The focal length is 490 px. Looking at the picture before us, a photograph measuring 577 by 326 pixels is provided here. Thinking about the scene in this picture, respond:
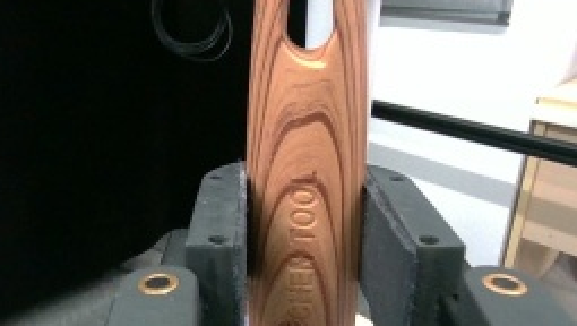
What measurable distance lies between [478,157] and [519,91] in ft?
0.73

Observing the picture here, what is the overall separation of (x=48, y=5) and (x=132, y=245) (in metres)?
0.79

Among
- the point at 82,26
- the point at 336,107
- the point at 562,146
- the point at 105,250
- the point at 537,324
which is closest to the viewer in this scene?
the point at 537,324

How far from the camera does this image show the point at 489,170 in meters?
1.50

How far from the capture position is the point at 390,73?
167.1cm

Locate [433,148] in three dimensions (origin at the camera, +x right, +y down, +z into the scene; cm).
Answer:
(46.4, -4.6, 161.4)

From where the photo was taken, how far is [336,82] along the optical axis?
9.4cm

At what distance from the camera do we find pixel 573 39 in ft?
4.83

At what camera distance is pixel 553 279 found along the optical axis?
1.93m

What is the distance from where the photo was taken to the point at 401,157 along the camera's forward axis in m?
1.70

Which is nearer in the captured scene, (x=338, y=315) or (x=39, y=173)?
(x=338, y=315)

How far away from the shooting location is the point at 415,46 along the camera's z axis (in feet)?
5.21

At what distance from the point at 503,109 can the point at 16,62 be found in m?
1.31

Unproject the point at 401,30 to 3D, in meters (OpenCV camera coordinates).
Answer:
(0.361, -0.424, 1.610)

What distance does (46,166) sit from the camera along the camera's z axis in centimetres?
130.3

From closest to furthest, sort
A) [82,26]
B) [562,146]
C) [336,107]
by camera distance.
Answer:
[336,107] → [562,146] → [82,26]

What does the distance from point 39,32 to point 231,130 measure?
2.248 feet

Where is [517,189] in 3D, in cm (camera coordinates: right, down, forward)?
(66.2, 7.7, 146.1)

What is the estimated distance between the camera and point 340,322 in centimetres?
10.5

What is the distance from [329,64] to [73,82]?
1.35 metres

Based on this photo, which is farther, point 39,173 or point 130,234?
point 130,234

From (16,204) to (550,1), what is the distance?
1.50 meters

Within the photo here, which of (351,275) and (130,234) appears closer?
(351,275)
